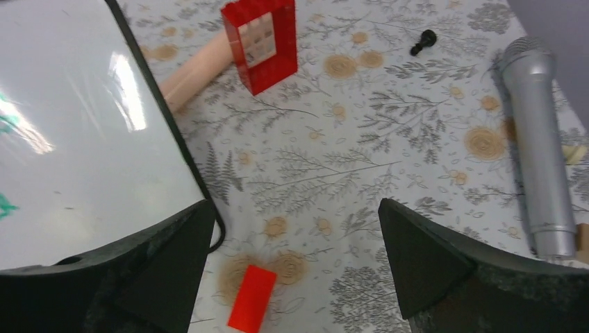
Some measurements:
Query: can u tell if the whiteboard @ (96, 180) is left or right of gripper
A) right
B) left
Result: B
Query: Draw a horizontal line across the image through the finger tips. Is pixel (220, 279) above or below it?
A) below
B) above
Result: A
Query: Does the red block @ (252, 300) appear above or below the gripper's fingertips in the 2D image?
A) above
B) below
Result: B
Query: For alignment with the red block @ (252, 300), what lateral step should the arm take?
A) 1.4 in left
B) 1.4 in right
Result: A
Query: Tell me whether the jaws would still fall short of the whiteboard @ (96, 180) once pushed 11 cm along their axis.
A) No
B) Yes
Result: A
